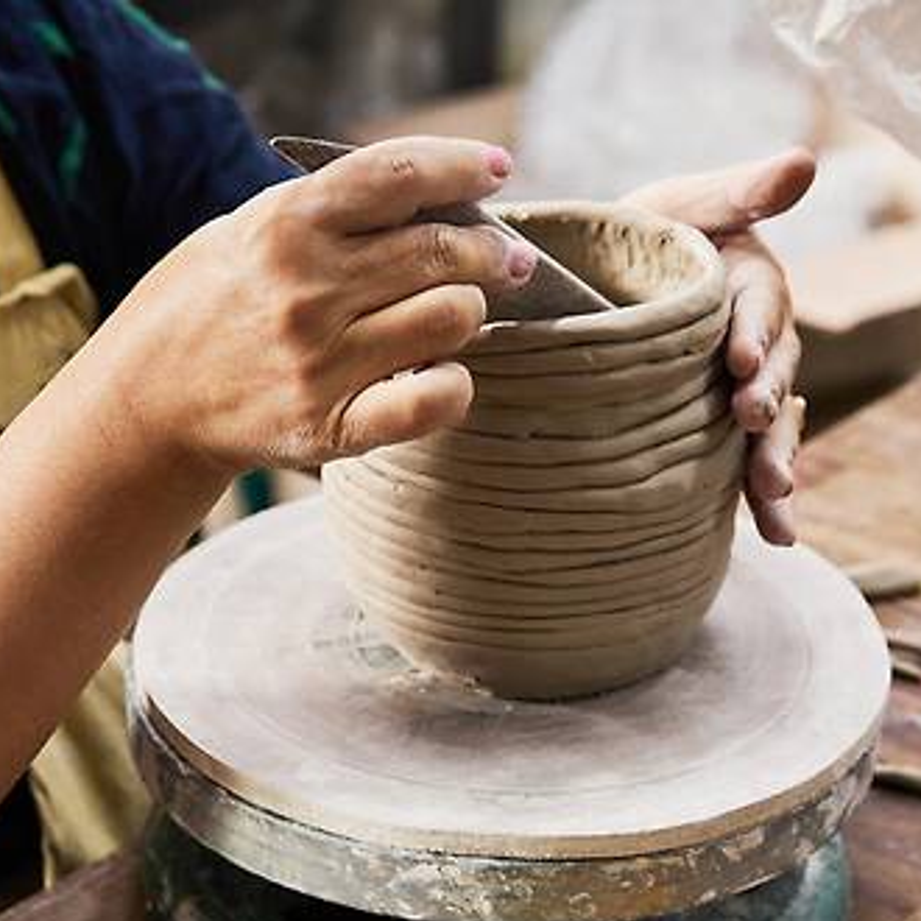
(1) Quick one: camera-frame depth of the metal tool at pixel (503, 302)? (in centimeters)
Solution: about 102.7 centimeters
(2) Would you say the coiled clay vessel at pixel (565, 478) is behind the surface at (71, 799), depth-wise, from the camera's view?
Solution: no
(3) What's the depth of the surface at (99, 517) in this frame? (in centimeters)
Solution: about 98.6 centimeters
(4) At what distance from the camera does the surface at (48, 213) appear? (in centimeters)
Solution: about 129.2 centimeters
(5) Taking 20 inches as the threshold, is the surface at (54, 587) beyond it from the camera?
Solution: yes
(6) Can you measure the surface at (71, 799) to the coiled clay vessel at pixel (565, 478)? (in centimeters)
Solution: about 30.3 centimeters
